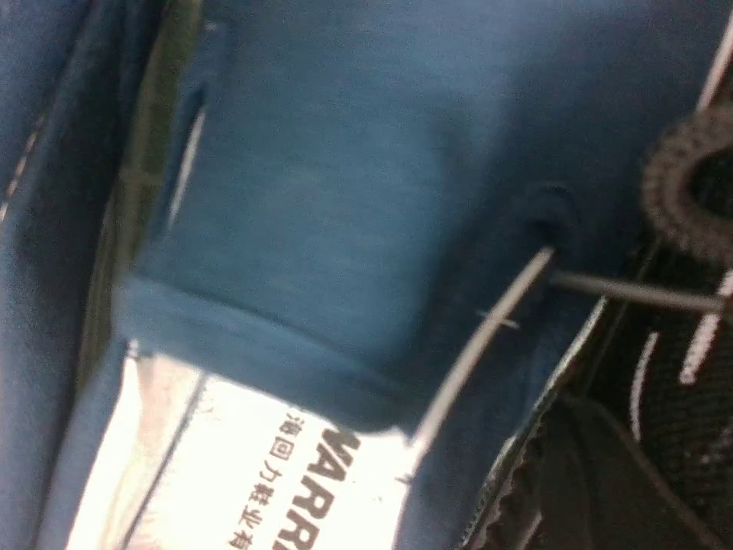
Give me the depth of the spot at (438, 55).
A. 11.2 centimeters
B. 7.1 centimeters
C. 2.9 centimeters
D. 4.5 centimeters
A
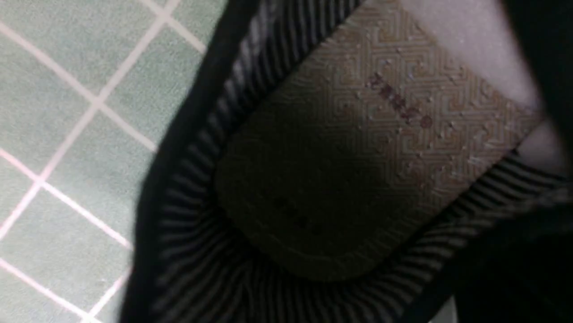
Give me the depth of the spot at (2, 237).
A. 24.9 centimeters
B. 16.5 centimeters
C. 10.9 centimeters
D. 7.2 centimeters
B
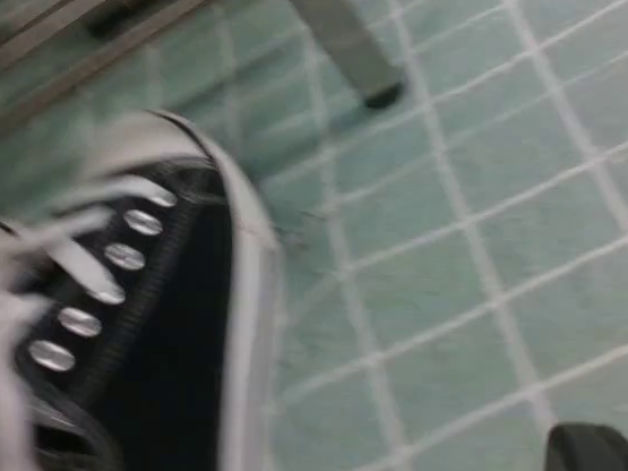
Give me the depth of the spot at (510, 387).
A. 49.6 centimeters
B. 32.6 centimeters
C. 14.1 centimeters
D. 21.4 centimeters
B
